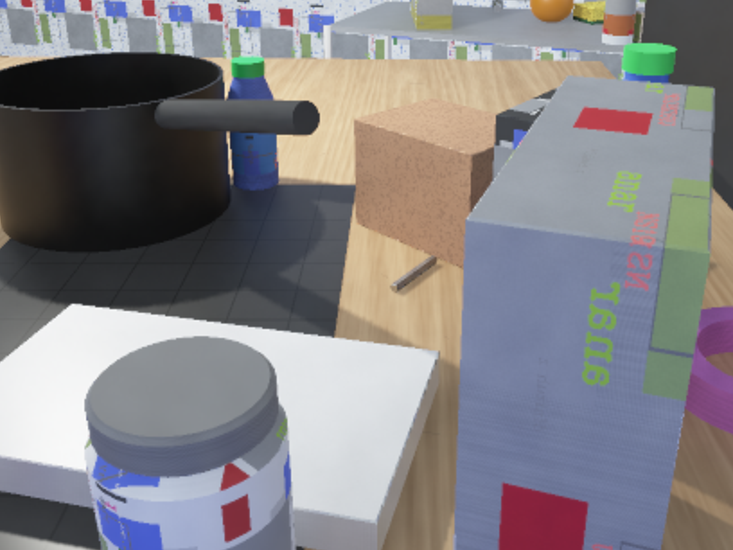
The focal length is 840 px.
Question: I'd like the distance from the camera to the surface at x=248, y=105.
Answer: approximately 54.8 centimeters

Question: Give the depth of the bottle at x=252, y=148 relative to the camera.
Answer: approximately 76.2 centimeters

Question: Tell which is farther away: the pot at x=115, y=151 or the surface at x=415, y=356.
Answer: the pot at x=115, y=151

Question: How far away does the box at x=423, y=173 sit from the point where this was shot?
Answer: approximately 62.8 centimeters

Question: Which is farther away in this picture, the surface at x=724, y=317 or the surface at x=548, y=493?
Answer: the surface at x=724, y=317

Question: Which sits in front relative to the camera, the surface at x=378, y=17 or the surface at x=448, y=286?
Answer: the surface at x=448, y=286

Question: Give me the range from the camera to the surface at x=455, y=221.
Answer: approximately 61.9 centimeters

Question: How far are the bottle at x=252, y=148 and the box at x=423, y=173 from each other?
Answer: approximately 20.2 centimeters

